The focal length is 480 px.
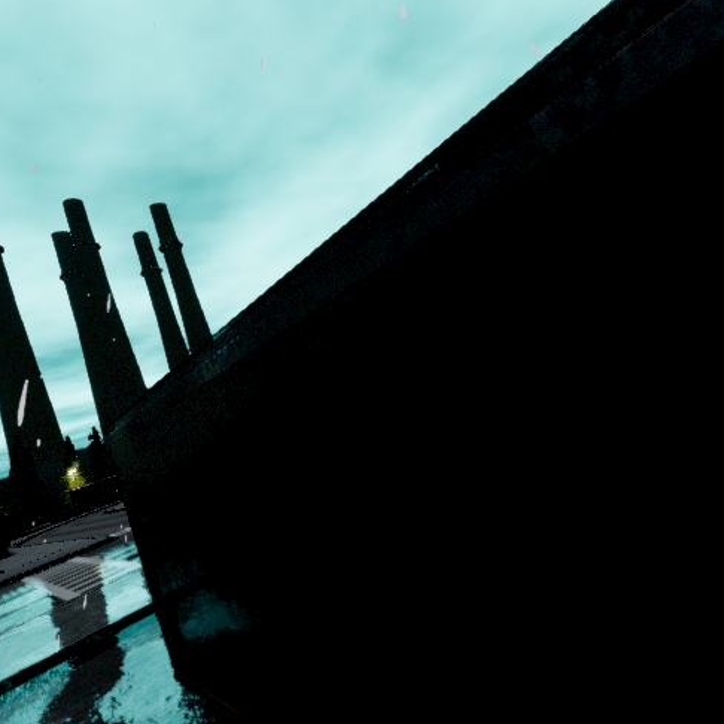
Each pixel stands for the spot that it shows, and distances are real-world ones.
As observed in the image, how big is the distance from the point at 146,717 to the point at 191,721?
102cm

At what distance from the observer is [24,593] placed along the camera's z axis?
19.7 meters

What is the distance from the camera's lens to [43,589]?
19.3m

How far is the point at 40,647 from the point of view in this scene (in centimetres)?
1015

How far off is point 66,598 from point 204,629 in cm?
1614

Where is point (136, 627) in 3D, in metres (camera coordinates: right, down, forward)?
(-5.43, 6.39, 10.91)

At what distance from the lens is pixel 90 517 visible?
223ft

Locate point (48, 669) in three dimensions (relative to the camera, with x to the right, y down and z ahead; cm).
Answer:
(-697, 684, 995)

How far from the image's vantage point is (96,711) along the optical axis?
734 centimetres

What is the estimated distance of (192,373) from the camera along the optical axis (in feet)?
10.4

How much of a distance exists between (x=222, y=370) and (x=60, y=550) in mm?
36421

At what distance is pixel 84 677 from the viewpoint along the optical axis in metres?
8.91

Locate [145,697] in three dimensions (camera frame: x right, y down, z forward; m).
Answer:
(-3.50, 5.40, 7.29)

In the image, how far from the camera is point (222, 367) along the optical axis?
284cm

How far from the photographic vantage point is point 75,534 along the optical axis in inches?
1775

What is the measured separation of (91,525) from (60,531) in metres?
13.5
